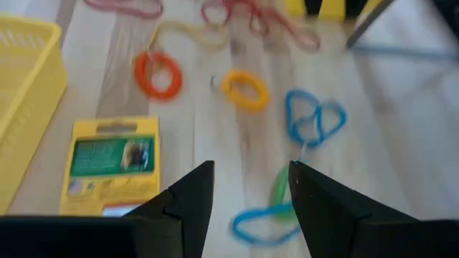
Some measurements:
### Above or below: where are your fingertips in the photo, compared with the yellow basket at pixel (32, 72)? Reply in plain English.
In the photo, the fingertips are below the yellow basket at pixel (32, 72).

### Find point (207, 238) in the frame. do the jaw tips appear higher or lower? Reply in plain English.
The jaw tips are higher in the frame.

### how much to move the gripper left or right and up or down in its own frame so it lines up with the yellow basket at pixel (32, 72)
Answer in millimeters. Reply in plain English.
The in-plane displacement from the gripper axis to the yellow basket at pixel (32, 72) amounts to 146 mm left and 37 mm up.

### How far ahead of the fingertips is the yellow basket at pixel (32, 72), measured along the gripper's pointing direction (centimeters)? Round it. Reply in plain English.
The gripper's remaining advance to be level with the yellow basket at pixel (32, 72) is 7 cm.

